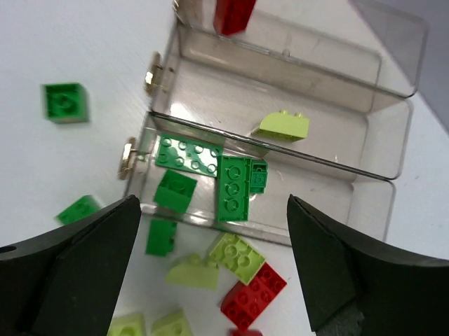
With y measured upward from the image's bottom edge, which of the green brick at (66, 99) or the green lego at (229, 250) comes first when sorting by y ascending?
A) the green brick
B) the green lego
B)
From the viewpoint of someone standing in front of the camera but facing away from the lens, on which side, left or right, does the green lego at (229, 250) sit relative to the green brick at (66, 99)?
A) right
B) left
A)
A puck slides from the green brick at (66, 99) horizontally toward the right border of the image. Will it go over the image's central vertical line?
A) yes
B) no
A)
